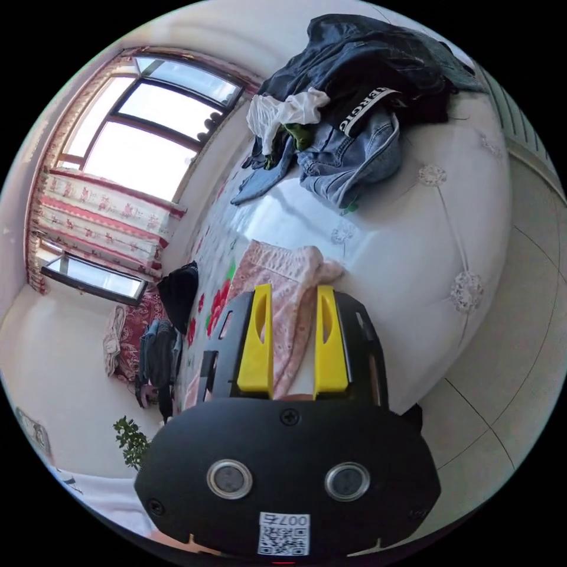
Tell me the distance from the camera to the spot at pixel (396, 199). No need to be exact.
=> 15 cm.
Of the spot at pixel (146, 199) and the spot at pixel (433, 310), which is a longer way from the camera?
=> The spot at pixel (146, 199).
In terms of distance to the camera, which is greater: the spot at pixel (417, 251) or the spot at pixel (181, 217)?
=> The spot at pixel (181, 217).
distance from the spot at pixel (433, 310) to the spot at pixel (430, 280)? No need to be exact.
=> 3 cm.
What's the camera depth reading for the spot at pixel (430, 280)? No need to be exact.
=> 11 cm.
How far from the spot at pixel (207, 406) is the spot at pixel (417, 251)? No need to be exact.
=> 19 cm.
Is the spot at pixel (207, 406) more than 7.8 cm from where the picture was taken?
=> No.
